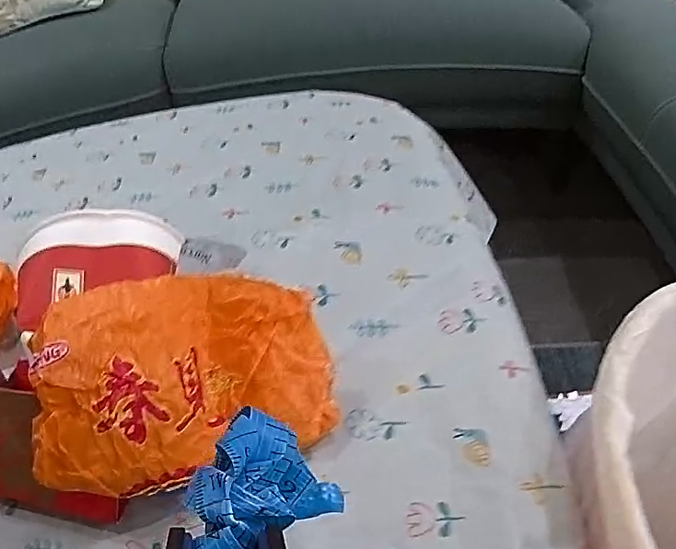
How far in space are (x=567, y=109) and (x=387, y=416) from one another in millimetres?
872

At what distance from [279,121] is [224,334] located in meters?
0.263

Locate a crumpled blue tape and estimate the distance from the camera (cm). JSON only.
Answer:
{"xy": [261, 479], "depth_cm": 11.9}

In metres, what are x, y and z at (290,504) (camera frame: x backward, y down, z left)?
(-0.118, 0.050, 0.010)

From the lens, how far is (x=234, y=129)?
450 mm

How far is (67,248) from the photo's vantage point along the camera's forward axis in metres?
0.248

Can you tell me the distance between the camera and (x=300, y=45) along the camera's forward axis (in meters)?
0.829

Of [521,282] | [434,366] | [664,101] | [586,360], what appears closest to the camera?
[434,366]

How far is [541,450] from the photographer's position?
0.777 feet

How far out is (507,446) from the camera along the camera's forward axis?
0.782 feet

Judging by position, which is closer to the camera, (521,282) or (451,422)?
(451,422)

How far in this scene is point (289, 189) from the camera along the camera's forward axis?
0.381 metres

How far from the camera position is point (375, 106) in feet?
1.546

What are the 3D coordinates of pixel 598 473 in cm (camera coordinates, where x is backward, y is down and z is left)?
(-20.5, 7.3, -10.9)

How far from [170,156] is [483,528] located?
344 mm

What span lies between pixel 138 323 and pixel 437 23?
798mm

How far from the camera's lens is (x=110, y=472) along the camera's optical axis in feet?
0.606

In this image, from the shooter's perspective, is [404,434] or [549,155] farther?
[549,155]
